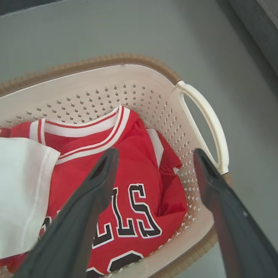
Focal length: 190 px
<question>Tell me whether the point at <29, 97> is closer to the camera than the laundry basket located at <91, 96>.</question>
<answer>yes</answer>
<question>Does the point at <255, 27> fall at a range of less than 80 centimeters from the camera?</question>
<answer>yes</answer>
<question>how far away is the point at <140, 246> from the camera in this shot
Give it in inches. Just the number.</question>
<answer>8.1</answer>
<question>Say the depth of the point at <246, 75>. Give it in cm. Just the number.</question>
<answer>40.1</answer>
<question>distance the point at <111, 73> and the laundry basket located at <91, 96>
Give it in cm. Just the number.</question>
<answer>4.9</answer>
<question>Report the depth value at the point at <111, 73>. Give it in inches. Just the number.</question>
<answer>9.2</answer>
